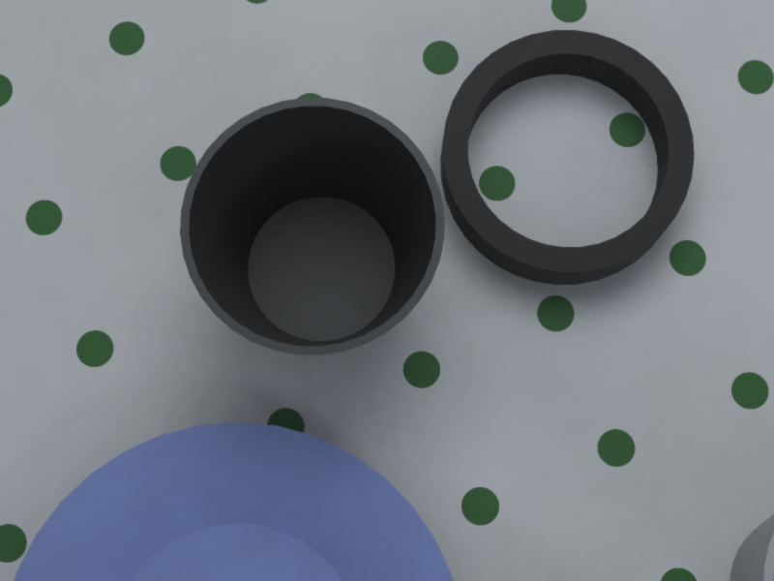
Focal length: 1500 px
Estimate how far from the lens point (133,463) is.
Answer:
It's roughly 21.8 in from the lens.
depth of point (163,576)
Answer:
I'd estimate 21.9 in.
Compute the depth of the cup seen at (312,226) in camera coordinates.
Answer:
Depth: 22.9 in.
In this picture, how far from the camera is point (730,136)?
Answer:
I'd estimate 23.4 in.
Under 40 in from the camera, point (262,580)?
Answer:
yes
